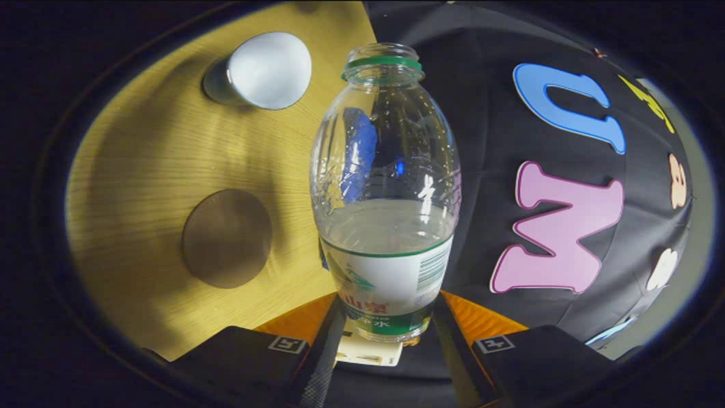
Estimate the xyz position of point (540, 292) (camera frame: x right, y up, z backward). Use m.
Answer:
(0.432, -0.234, -0.306)

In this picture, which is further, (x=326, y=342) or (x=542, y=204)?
(x=542, y=204)

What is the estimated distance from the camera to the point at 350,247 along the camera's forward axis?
0.085m

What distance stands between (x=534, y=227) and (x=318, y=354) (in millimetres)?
477

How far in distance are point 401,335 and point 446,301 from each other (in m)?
0.041

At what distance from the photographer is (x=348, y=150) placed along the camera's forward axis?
0.248ft

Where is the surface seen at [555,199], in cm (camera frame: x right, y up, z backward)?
(42.4, 3.0, -30.0)

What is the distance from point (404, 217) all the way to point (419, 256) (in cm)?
2.1

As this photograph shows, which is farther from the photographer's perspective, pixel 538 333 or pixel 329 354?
pixel 329 354

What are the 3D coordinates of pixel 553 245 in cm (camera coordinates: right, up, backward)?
(43.1, -9.0, -30.3)

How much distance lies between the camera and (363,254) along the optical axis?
84 millimetres

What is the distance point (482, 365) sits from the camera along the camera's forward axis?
0.042 m

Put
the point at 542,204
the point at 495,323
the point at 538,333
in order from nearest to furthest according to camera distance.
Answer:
the point at 538,333 < the point at 495,323 < the point at 542,204

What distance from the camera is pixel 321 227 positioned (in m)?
0.094

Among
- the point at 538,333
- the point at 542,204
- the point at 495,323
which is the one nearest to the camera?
the point at 538,333

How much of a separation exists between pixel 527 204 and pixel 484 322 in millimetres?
398

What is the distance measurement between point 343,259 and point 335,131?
6.2 centimetres

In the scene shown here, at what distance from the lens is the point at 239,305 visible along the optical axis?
0.501 feet

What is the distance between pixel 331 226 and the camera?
0.088 metres

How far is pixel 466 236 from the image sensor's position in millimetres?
406

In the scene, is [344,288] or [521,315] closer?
[344,288]

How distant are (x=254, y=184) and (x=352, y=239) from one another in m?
0.156

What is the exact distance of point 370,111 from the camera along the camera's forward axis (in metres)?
0.071
